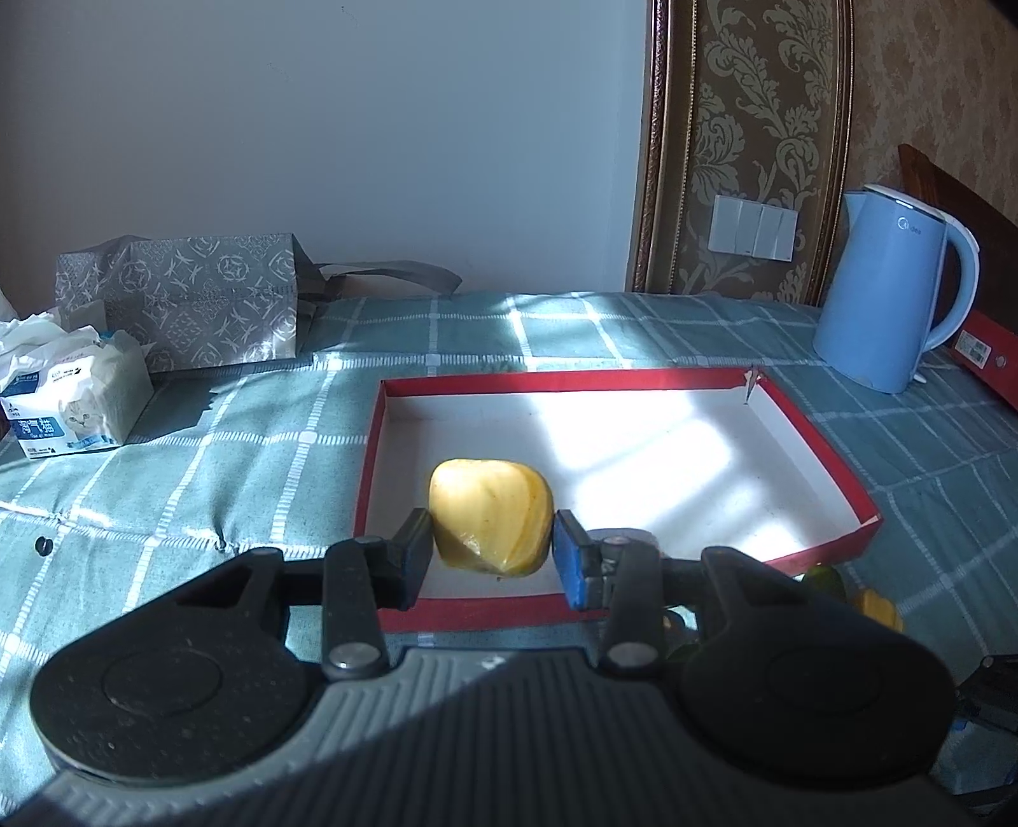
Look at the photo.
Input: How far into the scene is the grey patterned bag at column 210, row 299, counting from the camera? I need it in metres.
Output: Looks like 0.385 m.
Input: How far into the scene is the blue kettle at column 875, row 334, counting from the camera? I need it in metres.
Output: Looks like 0.410 m.
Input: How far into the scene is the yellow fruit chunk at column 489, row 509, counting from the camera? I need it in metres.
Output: Looks like 0.131 m.
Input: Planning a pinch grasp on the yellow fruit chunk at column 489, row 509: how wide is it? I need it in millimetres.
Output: Around 36 mm across.
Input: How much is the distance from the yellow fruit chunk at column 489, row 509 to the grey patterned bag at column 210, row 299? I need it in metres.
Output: It comes to 0.390 m.
